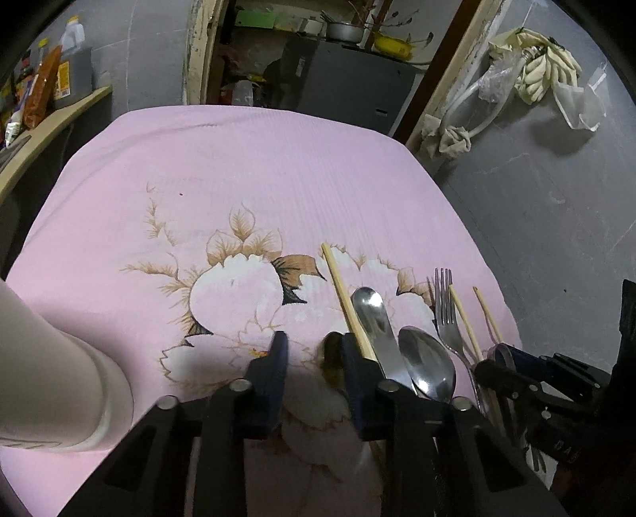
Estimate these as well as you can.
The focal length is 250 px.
Q1. Which object has the greater depth, the point at (154, 324) or the point at (239, 214)?
A1. The point at (239, 214)

Q2. Which object has the greater depth, the point at (498, 133) or the point at (380, 214)?
A2. The point at (498, 133)

Q3. Which object has the greater depth, the point at (383, 125) or the point at (327, 463)?
A3. The point at (383, 125)

Q4. Depth reading at the point at (301, 347)? Roughly is fine.
A4. 122mm

Q5. Quick check: how far is the point at (327, 463) from the point at (154, 324)? Roughly is fine.
A5. 110mm

